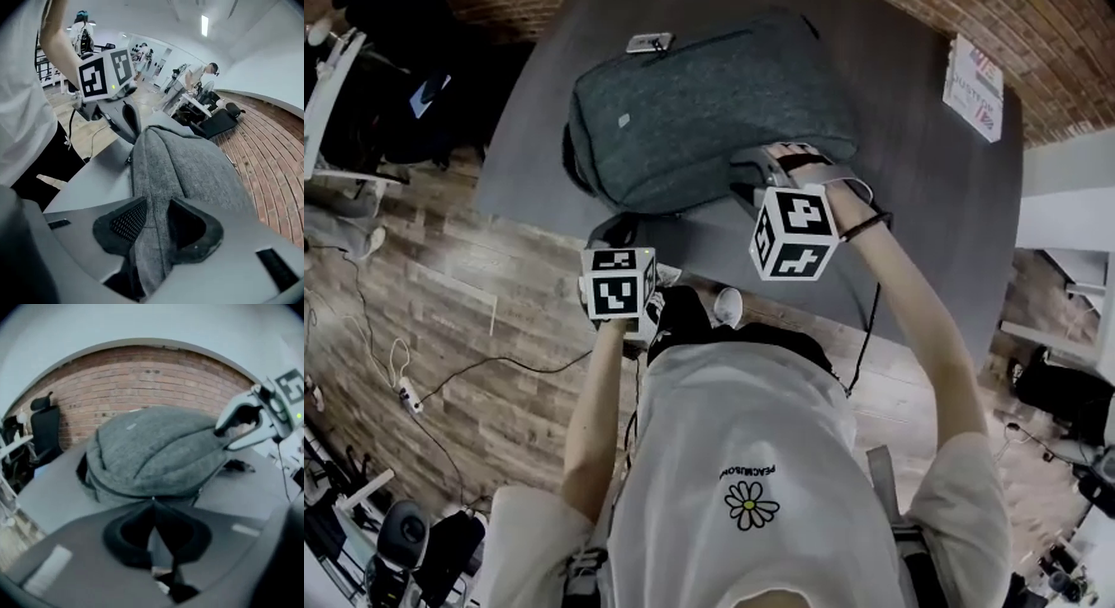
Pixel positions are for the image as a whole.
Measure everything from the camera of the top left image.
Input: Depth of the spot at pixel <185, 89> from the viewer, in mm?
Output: 1425
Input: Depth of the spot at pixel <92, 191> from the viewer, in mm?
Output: 165
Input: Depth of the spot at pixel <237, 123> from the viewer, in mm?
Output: 755
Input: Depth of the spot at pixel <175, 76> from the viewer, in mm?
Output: 1364
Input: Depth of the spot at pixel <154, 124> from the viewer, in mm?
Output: 405
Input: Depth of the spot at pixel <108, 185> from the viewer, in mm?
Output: 188
